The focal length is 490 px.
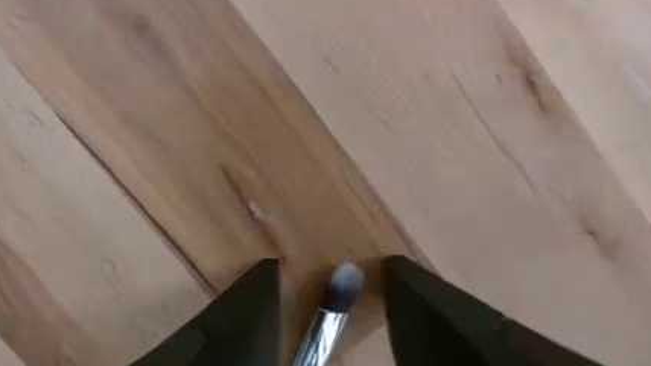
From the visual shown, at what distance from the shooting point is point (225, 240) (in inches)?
3.91

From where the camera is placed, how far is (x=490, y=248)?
0.10 m

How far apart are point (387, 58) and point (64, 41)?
0.06 m

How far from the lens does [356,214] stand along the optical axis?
101 millimetres

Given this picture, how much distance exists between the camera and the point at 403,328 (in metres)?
0.09

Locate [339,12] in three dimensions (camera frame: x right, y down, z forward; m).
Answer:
(0.003, -0.032, 0.094)

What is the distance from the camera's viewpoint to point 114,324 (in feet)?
0.33

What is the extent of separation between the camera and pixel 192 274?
0.10 meters

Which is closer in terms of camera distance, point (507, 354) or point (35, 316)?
point (507, 354)

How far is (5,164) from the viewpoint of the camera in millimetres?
93

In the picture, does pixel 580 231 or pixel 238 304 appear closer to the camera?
pixel 238 304

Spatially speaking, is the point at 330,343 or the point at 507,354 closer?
the point at 507,354

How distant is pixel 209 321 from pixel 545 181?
0.07m

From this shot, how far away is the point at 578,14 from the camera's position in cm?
9.8

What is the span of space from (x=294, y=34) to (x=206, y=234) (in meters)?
0.04

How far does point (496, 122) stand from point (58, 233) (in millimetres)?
91

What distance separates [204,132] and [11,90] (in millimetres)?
38

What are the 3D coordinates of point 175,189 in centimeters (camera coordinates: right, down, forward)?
(-3.0, 0.1, 9.7)

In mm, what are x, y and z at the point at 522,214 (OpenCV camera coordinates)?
(40, 7, 104)

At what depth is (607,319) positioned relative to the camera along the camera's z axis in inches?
4.32
